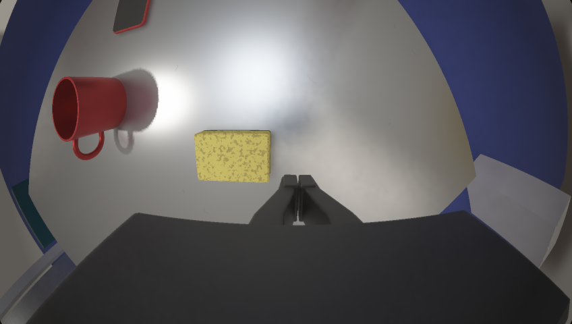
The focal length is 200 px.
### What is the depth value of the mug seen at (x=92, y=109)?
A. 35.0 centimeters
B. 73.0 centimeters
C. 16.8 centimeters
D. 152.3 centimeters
C. 16.8 centimeters

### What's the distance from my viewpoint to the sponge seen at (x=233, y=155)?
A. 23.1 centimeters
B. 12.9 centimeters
A. 23.1 centimeters

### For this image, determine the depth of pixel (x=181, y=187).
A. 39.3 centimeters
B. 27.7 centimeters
B. 27.7 centimeters

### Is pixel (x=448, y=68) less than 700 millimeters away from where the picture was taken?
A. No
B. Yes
A. No

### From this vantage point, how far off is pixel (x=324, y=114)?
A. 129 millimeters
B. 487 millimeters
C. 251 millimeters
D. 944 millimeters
C. 251 millimeters

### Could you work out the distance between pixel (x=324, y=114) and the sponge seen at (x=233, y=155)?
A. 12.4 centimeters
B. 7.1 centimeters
A. 12.4 centimeters

